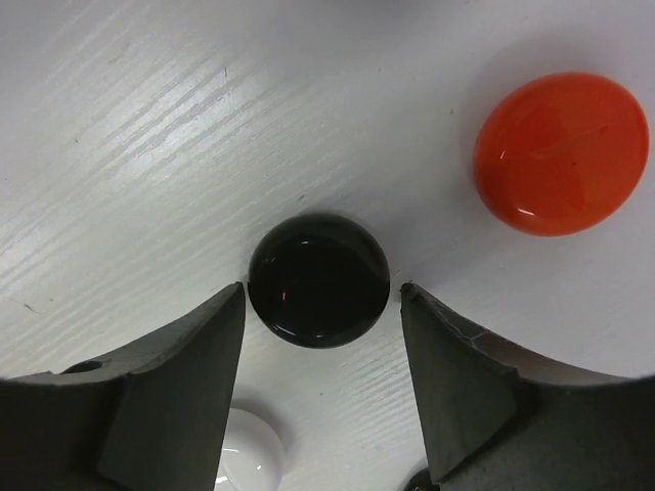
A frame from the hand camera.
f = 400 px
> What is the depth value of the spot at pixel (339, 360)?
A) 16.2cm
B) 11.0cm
A) 16.2cm
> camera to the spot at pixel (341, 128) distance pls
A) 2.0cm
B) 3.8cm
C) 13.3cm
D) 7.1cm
C) 13.3cm
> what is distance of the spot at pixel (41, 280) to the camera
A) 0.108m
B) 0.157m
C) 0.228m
B) 0.157m
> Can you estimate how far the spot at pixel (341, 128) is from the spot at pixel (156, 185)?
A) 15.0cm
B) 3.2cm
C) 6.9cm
C) 6.9cm
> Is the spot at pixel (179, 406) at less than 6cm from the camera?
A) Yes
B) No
B) No
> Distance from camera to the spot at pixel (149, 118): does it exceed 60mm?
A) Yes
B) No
A) Yes
